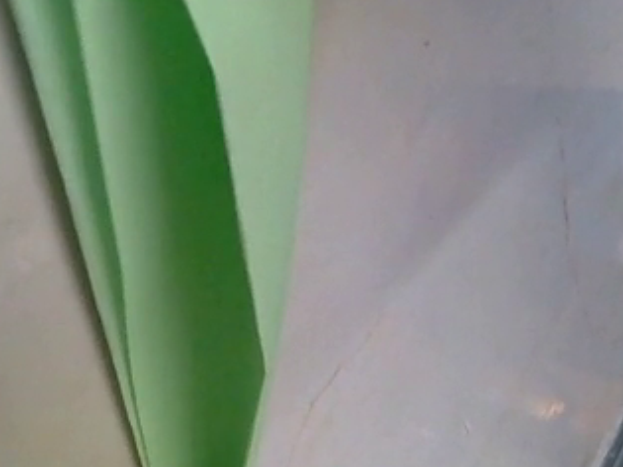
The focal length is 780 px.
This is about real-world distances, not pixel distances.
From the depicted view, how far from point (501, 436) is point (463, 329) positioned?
46 mm

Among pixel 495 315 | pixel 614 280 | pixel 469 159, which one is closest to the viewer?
pixel 469 159

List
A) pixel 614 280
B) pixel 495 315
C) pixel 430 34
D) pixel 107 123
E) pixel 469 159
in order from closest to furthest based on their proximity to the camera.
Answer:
pixel 107 123 → pixel 430 34 → pixel 469 159 → pixel 495 315 → pixel 614 280

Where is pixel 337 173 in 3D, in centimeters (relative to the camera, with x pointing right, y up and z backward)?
(0.3, 0.8, -10.4)

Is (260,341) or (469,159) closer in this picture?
(260,341)

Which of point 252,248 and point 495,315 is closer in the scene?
point 252,248

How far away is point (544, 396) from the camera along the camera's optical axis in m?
0.21

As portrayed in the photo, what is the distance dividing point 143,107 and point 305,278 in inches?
1.63

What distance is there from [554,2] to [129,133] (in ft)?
0.38

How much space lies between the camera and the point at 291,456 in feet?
0.35

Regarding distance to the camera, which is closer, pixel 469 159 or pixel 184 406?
pixel 184 406

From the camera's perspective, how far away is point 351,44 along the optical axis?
10.2cm

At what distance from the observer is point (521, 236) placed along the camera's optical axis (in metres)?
0.17

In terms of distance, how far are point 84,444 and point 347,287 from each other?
48 mm

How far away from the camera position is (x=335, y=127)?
10.2 cm

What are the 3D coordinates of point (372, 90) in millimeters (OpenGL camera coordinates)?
(8, 19, -108)

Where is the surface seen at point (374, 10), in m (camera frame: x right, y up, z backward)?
(0.008, 0.029, -0.105)

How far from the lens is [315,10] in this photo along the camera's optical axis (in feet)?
0.31

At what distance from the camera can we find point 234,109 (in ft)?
0.23

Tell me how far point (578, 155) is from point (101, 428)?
0.15 metres

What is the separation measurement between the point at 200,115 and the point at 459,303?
0.09 meters

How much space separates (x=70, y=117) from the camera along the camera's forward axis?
63mm

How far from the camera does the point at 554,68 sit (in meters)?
0.17
